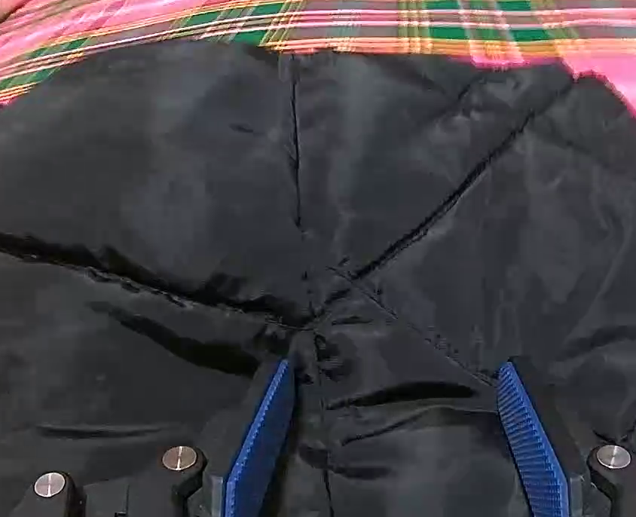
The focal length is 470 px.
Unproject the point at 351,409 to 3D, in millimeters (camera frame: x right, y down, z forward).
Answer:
(8, 38, 111)

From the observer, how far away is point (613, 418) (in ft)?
0.313

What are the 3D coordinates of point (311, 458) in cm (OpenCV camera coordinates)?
(-0.3, 4.6, 10.1)

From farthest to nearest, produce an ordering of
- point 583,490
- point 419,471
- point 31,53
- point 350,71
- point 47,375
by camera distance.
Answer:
point 31,53
point 350,71
point 47,375
point 419,471
point 583,490

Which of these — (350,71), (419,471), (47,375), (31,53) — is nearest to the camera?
(419,471)

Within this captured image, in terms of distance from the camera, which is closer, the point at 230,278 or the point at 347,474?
the point at 347,474

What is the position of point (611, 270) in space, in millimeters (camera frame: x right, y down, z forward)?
(83, 4, 114)

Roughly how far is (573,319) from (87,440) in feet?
0.450

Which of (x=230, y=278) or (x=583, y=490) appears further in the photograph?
(x=230, y=278)

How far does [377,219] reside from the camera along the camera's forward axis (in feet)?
0.450

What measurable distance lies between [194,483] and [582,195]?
132mm

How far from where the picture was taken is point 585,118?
14.5cm

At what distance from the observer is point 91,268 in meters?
0.140

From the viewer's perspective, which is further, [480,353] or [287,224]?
[287,224]

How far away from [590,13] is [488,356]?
43.3cm

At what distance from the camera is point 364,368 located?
116 mm

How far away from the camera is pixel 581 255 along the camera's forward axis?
11.9 centimetres

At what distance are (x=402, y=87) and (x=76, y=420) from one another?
0.154 m

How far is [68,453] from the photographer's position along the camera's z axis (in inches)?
4.15

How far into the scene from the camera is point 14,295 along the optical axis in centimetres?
13.4

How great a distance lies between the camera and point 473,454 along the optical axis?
0.095 meters

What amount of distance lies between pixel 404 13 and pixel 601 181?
0.360 m

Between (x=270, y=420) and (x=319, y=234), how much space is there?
61 mm
